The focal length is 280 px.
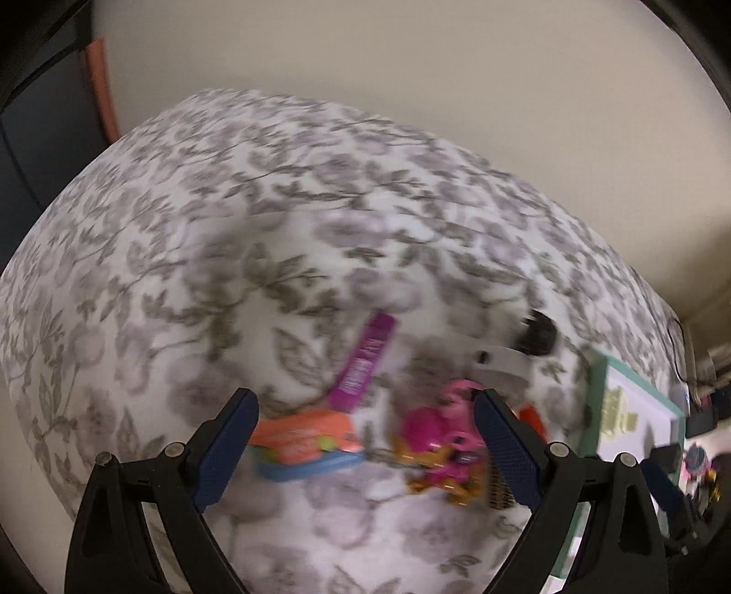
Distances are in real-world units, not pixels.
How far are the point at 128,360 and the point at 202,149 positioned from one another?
31.7cm

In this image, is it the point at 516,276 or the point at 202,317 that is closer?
the point at 202,317

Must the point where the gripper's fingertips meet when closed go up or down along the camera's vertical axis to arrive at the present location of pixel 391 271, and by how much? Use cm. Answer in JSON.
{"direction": "up", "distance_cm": 7.4}

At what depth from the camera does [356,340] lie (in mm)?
218

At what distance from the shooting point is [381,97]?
38.5 cm

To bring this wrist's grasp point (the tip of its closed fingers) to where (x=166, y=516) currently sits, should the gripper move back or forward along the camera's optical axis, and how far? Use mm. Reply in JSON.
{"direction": "back", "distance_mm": 91}

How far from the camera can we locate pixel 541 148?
33.3 cm

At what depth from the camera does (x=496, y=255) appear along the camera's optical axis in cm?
27.7

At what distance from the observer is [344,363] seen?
20.9 cm

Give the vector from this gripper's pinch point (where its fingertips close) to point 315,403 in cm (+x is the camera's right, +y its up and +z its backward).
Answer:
(-3.5, -2.9, -6.2)

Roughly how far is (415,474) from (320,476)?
69 mm

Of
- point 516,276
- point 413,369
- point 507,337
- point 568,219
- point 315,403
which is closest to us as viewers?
point 315,403

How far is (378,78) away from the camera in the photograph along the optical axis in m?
0.358

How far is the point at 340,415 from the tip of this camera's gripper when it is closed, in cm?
5.3

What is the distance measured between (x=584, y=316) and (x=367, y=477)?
302 millimetres

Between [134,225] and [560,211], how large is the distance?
2.006ft

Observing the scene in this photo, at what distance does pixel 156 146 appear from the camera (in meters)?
0.314

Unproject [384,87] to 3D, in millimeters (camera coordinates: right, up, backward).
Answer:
(34, 392, -368)

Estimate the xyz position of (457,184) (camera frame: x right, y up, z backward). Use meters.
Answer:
(0.124, 0.173, -0.332)

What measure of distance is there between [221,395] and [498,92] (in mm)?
525

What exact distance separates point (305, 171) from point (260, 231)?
0.362 ft

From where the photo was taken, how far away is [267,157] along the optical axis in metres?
0.311

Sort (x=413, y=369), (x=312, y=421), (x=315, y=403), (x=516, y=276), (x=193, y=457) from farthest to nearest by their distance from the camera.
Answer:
(x=516, y=276)
(x=413, y=369)
(x=315, y=403)
(x=312, y=421)
(x=193, y=457)

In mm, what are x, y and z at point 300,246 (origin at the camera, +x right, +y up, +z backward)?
(-59, 63, -250)

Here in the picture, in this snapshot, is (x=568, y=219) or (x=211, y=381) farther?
(x=568, y=219)

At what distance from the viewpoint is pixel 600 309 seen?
0.277 metres

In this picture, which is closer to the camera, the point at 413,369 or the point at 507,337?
the point at 413,369
